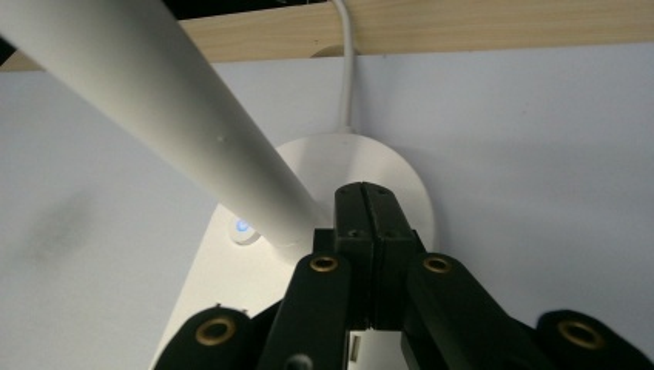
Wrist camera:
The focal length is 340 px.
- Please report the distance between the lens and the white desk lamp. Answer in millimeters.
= 57
